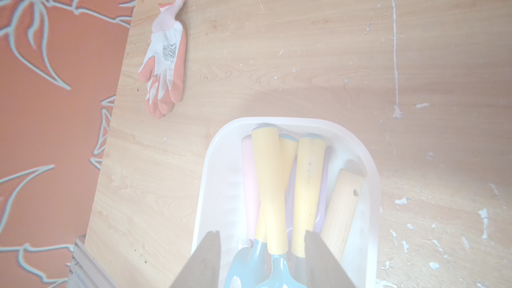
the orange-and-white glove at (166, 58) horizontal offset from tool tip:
18.7 cm left.
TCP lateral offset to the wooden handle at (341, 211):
6.8 cm right.
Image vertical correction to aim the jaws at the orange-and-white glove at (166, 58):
Up.
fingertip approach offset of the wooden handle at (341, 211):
6.5 cm.
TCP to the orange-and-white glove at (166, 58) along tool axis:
30.9 cm.
